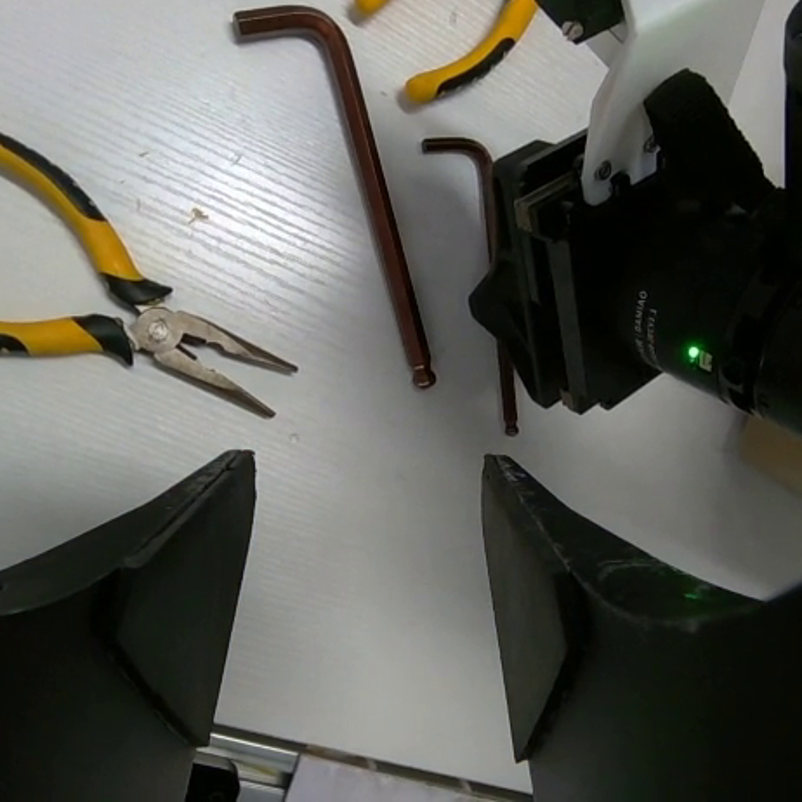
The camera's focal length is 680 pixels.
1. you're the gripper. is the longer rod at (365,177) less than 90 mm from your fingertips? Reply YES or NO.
NO
